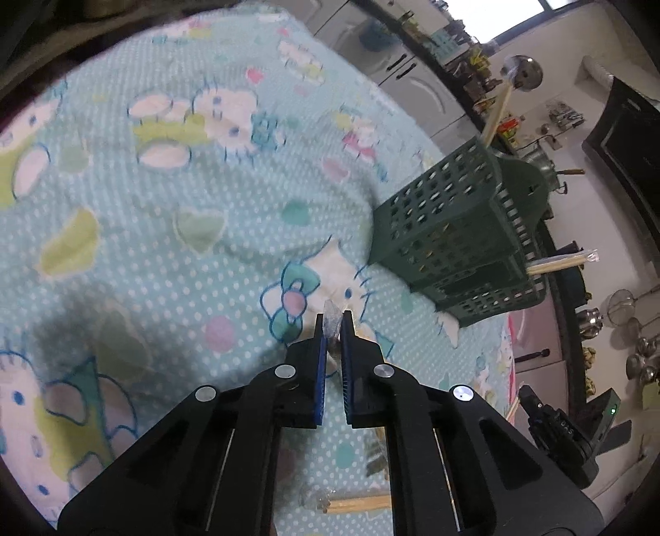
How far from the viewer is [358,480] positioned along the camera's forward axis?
0.118 m

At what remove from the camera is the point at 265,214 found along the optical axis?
0.492ft

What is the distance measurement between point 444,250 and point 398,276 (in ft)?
0.171

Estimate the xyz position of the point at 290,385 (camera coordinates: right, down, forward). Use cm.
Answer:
(-1.2, 3.7, 7.0)

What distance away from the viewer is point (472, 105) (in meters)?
1.261

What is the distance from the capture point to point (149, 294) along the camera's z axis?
92mm

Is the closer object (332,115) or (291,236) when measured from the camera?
(291,236)

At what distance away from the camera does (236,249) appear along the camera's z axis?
13.0 centimetres

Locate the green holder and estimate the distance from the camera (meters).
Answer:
(450, 231), 0.162 meters

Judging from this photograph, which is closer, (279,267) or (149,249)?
(149,249)

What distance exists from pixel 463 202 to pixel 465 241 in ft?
0.107

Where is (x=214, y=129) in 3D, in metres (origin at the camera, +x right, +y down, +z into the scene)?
(-0.080, -0.093, 0.146)

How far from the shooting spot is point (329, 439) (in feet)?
0.395

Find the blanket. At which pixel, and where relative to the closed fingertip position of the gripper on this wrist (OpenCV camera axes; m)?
(165, 206), offset (-0.084, -0.064, -0.021)

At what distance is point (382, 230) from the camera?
21.1cm

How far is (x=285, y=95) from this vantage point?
214 mm

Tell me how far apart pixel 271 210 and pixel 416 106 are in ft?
4.201

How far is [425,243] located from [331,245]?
0.226 ft

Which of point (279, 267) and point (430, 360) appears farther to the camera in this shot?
point (430, 360)
